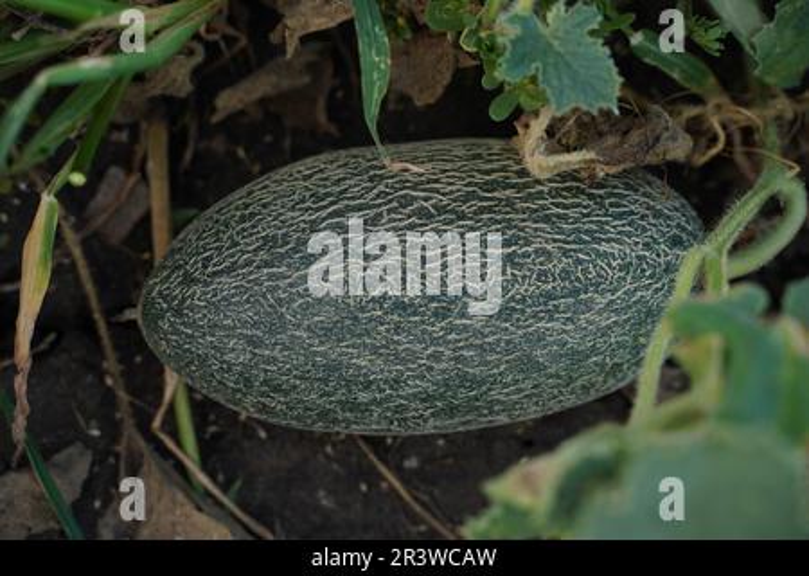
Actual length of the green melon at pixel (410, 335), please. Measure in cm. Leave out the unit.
26.6
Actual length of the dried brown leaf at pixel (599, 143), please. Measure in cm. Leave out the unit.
8.7
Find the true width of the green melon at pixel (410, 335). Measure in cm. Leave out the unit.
13.8
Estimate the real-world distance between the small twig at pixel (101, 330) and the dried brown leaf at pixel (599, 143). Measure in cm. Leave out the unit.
30.9
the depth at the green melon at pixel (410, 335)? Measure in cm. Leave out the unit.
90.6
